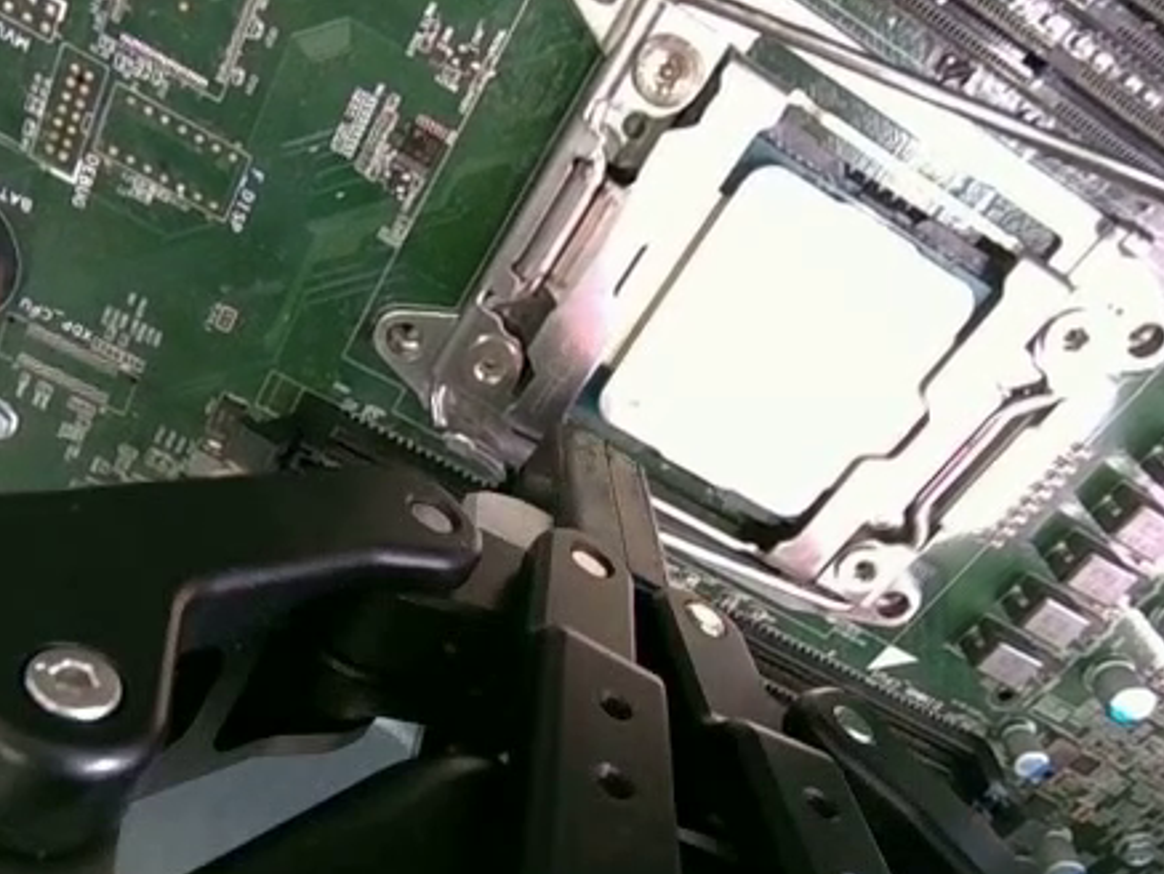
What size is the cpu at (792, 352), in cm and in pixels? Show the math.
Physical size ≈ 4.3 cm
Edges: (707, 481), (878, 223)
Apparent size = sqrt((878 - 707)^2 + (481 - 223)^2) = 310 px
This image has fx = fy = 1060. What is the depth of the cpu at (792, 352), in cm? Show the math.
Distance from the camera = focal length * physical size / apparent size = 1060 * 4.3 / 310 = 14.7 cm
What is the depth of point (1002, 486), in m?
0.166
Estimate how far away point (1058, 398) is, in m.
0.155
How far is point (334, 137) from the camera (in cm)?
14.5
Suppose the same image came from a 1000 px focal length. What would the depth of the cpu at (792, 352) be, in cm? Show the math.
Distance from the camera = focal length * physical size / apparent size = 1000 * 4.3 / 310 = 13.9 cm
